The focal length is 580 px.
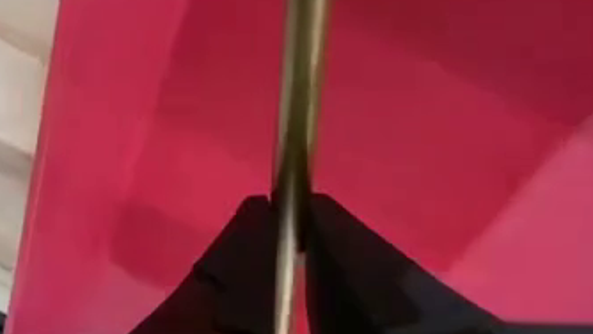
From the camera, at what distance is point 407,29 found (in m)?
0.144

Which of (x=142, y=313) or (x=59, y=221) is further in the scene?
(x=142, y=313)

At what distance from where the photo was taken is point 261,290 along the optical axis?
70 mm

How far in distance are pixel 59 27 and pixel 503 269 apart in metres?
0.153

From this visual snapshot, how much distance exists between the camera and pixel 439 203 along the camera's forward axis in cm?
17.8

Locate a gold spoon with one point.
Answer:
(315, 15)

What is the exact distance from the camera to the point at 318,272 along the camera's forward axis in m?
0.085

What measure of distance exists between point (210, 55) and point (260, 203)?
0.215 ft

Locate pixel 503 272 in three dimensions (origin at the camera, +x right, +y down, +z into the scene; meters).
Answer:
(0.065, 0.033, 0.194)

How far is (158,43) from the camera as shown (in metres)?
0.152

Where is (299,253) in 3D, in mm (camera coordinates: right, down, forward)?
(0, 14, 94)

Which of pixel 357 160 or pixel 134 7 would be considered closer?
pixel 134 7

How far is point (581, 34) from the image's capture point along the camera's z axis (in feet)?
0.465

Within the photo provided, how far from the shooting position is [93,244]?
0.205 meters

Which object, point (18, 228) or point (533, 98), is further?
point (18, 228)

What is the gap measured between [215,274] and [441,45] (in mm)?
96

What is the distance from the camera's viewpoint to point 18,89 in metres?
0.165

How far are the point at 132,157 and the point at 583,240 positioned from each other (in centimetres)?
13.8
